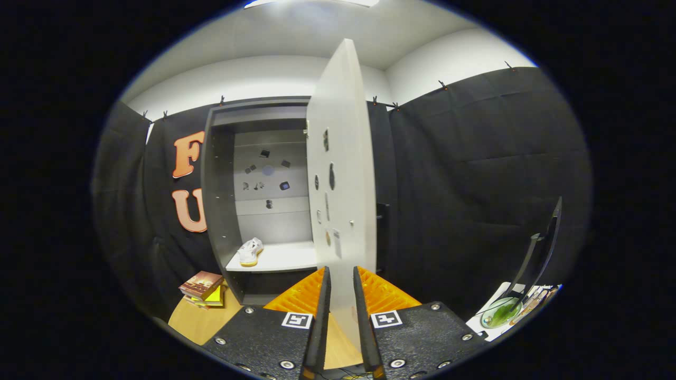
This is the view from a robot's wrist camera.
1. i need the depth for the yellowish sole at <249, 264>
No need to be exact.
approximately 47 centimeters
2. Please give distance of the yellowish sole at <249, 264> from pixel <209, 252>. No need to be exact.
approximately 55 centimeters
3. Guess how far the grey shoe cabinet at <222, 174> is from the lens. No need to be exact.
approximately 54 centimeters
